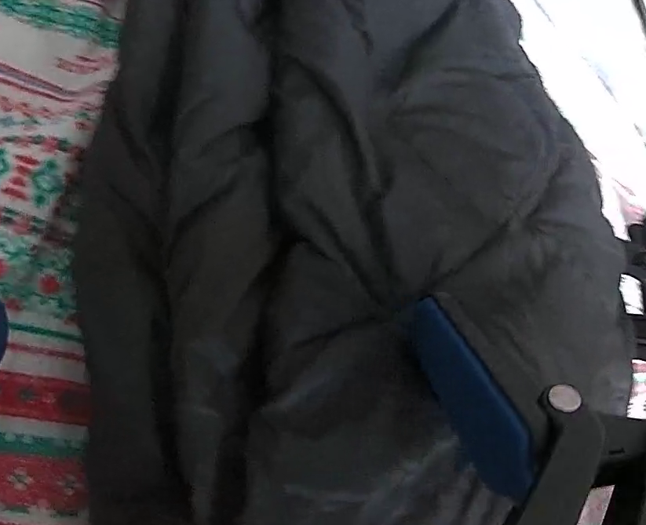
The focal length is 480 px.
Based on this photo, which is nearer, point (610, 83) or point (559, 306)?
point (559, 306)

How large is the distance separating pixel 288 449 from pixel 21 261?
0.105 metres

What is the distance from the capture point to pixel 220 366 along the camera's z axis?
11.4 cm

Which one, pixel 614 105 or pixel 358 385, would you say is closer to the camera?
pixel 358 385

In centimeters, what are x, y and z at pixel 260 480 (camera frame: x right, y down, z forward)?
(-1.2, 5.2, 10.6)

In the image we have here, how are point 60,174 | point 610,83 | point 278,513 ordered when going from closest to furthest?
point 278,513 → point 60,174 → point 610,83

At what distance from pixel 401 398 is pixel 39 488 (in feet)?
0.362

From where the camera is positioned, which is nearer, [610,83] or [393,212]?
[393,212]

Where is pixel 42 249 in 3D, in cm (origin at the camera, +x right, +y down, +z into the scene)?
(-9.3, -0.1, 14.3)

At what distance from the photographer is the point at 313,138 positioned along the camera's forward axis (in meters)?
0.129

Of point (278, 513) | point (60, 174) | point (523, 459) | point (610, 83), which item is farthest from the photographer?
point (610, 83)

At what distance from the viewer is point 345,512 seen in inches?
4.29

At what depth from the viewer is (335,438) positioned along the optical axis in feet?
0.371

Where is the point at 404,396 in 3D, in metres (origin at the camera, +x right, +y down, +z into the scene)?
(0.022, 0.034, 0.118)

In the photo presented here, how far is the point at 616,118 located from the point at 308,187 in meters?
0.760

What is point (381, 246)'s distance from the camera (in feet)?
0.435

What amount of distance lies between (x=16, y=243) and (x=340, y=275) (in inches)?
4.21

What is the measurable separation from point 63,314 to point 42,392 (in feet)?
0.092

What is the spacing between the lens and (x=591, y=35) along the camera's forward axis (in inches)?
23.27

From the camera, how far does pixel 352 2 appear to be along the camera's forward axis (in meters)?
0.141

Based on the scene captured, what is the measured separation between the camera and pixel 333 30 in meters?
0.135

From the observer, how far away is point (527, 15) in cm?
59.4
